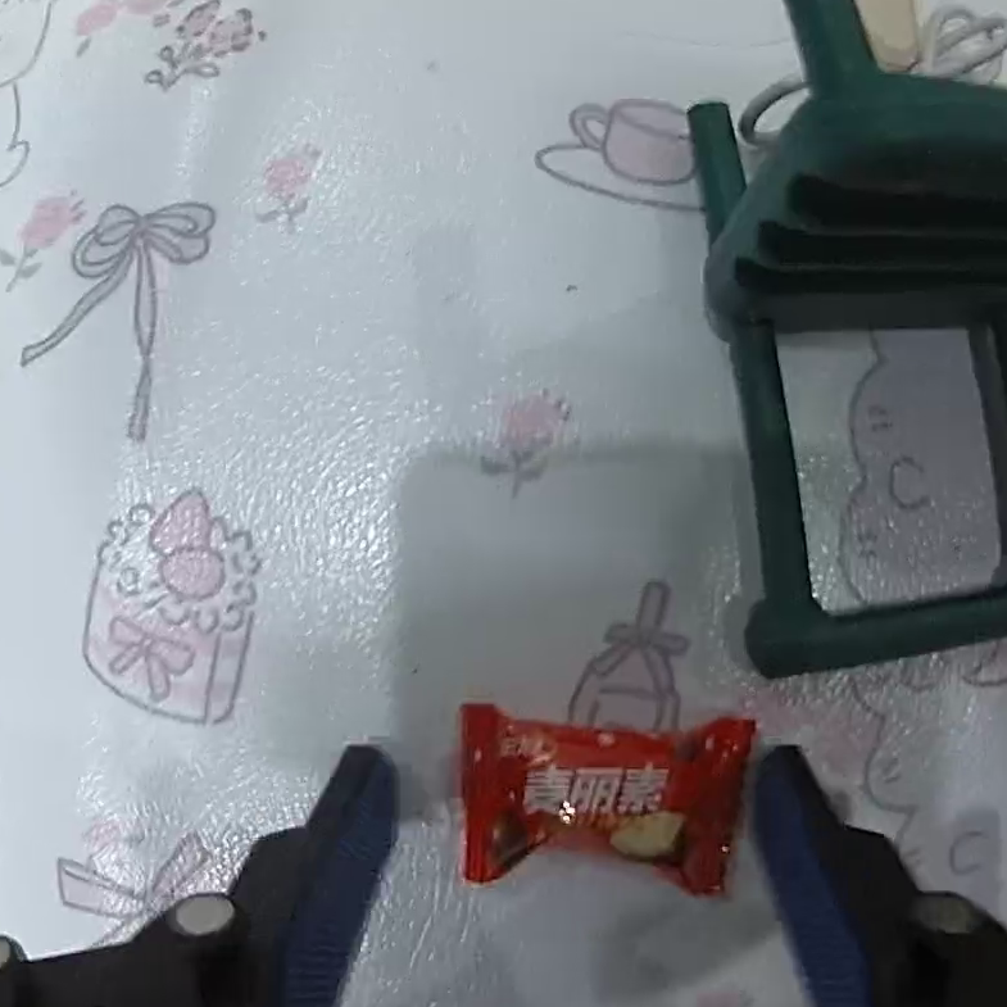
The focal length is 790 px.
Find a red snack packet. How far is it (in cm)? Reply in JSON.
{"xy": [658, 801], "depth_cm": 11.1}
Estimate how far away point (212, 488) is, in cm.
12.2
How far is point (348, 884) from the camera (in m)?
0.09
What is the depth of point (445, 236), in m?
0.12
